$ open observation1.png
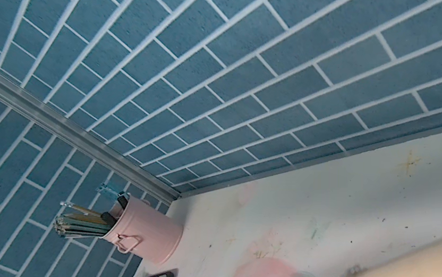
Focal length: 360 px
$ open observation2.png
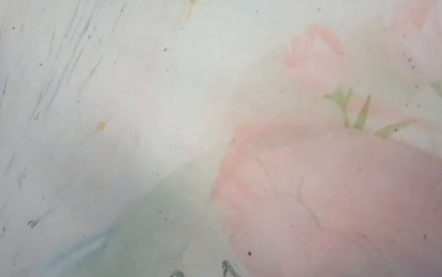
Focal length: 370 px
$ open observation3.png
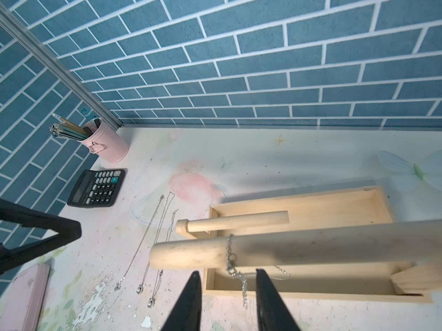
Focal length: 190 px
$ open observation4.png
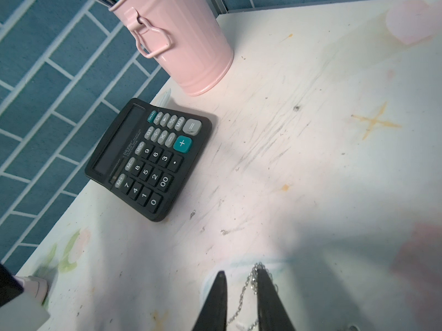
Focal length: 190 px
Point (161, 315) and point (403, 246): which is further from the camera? point (161, 315)
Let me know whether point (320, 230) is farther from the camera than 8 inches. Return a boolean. false
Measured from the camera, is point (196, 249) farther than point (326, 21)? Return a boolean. false
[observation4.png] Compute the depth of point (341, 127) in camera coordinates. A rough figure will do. approx. 5 inches
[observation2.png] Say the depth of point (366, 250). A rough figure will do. approx. 4 inches
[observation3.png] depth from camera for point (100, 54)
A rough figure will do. approx. 21 inches
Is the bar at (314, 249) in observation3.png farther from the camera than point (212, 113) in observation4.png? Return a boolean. false
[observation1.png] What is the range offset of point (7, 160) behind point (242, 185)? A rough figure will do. approx. 6 inches
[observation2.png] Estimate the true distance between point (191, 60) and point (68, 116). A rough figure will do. approx. 3 inches
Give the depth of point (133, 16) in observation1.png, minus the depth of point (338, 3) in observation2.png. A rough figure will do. 16 inches
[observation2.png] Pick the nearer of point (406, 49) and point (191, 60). point (406, 49)
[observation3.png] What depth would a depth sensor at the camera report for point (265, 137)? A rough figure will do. approx. 19 inches
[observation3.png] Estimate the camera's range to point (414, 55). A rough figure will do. approx. 12 inches
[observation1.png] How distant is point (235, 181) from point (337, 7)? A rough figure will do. approx. 17 inches
